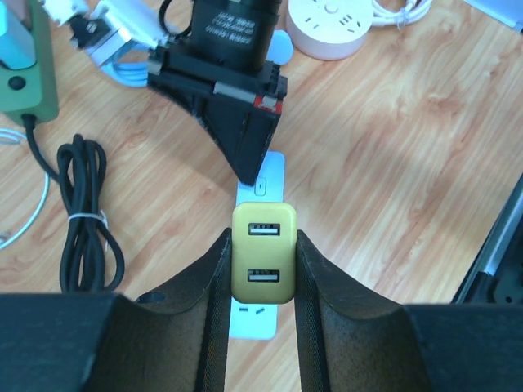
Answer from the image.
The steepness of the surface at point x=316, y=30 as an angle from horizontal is 1°.
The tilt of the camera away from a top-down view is 16°.
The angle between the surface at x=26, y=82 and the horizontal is 2°.
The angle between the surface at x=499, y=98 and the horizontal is 0°.
